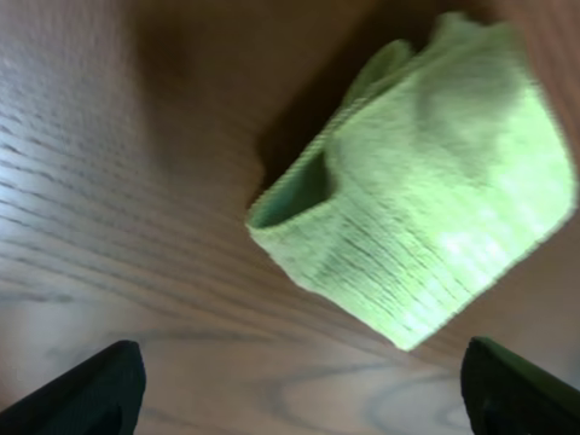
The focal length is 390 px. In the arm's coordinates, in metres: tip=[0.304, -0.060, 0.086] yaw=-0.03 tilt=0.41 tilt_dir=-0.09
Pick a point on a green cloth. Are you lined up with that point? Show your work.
Green cloth: at (425, 192)
Where the gripper would land: (206, 201)
Offset right in the image ~ 0.086 m
Offset up in the image ~ 0.007 m
Image right, in the arm's axes = (cos(yaw), sin(yaw)) = (cos(-0.03), sin(-0.03)) = (1.000, -0.030)
Image up, in the arm's axes = (-sin(yaw), cos(yaw)) = (0.030, 1.000)
Move = offset right * image right + offset up * image up = 0.086 * (1.000, -0.030) + 0.007 * (0.030, 1.000) = (0.086, 0.004) m
Target = tip + move = (0.304, -0.060) + (0.086, 0.004) = (0.390, -0.056) m
Distance to move = sqrt(0.086**2 + 0.004**2) = 0.086 m
Lined up (within 0.02 m)? 0.086 >= 0.02, so no
